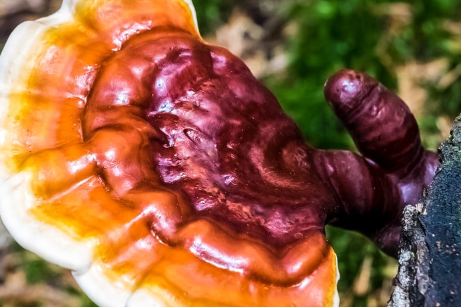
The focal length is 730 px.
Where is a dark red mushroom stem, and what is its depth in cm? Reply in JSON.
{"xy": [379, 162], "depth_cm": 23.7}
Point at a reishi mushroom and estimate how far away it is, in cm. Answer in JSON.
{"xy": [182, 172], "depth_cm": 20.4}
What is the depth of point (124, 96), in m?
0.206
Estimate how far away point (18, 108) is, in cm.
20.6
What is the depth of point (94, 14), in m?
0.220
